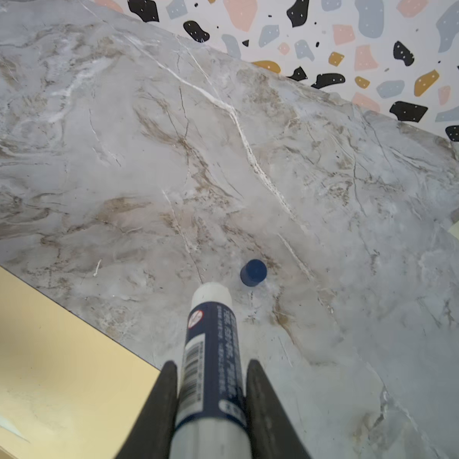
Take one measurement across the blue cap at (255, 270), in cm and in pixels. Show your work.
Real span ≈ 3.1 cm
Edges: (243, 283), (263, 263)
Span in the image = √((263 - 243)² + (283 - 263)²) = 28 px
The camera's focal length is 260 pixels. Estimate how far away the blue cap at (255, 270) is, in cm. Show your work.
Depth = focal length · real span / span in the image = 260 · 3.1 / 28 = 28.8 cm
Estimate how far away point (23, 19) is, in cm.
41.0
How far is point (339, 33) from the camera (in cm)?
39.6
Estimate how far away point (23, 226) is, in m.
0.292
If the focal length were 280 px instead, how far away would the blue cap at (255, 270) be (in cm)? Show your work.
Depth = focal length · real span / span in the image = 280 · 3.1 / 28 = 31.0 cm
